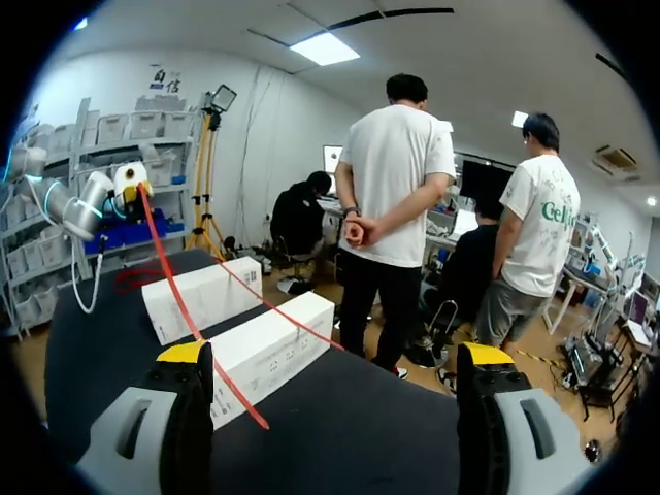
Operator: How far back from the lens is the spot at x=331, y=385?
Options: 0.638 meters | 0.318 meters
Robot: 0.318 meters
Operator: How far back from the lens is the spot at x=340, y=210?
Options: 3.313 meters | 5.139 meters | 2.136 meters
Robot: 2.136 meters
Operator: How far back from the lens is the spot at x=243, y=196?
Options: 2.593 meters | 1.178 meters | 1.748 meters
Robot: 2.593 meters
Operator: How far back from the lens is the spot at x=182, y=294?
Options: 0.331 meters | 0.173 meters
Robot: 0.331 meters
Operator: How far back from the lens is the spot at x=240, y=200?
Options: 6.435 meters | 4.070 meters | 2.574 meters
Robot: 2.574 meters
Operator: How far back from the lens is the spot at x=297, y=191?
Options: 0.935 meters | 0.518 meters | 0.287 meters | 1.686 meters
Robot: 1.686 meters
